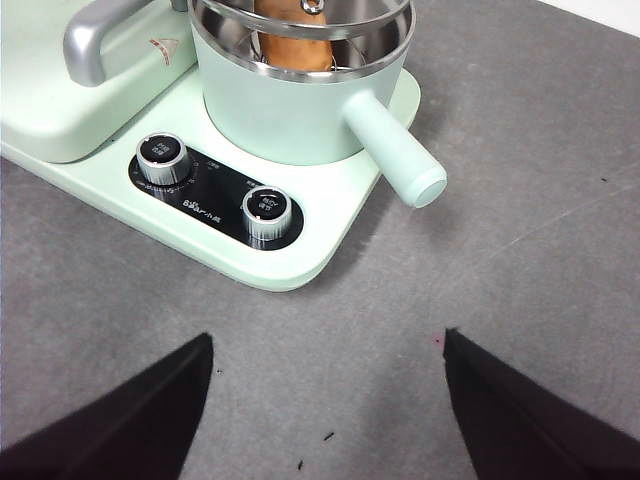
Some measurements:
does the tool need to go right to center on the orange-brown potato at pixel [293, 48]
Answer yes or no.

No

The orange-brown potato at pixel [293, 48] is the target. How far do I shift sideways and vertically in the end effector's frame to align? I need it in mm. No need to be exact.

24 to the left, 81 up

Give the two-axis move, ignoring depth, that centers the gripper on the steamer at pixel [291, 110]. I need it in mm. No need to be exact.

25 to the left, 43 up

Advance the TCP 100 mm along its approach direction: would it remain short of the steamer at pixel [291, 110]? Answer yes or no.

Yes

